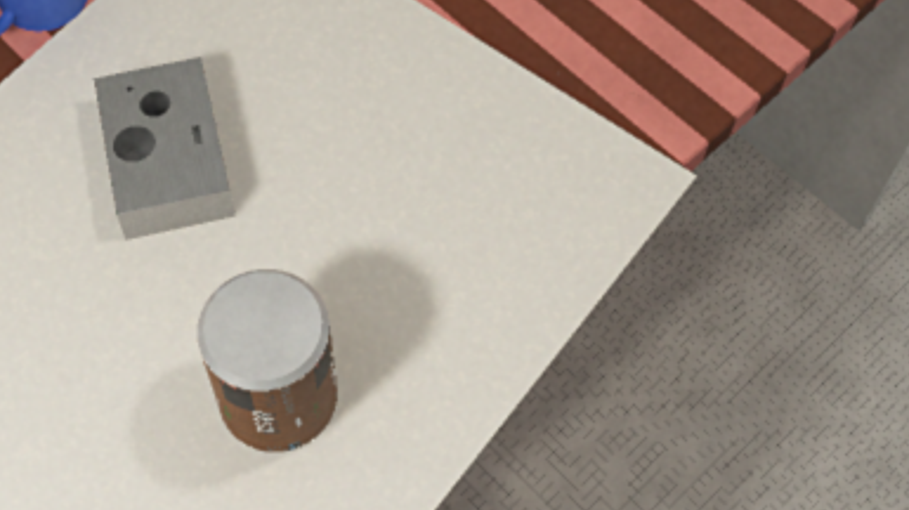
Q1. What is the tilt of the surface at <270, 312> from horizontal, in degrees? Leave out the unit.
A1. 0

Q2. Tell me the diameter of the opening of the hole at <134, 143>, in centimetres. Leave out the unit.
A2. 2.8

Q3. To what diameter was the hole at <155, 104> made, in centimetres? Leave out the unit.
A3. 2.1

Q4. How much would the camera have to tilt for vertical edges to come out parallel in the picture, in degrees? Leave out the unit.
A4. 63

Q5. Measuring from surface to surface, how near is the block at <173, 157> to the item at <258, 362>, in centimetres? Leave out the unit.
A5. 9.7

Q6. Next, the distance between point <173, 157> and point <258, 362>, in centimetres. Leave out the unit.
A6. 20.5

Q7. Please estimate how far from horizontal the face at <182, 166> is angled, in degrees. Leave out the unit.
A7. 0

